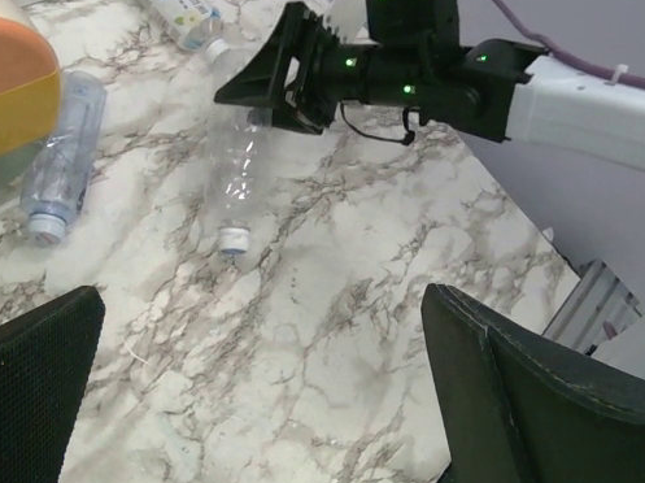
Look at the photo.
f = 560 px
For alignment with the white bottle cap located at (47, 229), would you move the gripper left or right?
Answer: left
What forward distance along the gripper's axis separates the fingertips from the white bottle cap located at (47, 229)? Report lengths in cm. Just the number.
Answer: 24.5
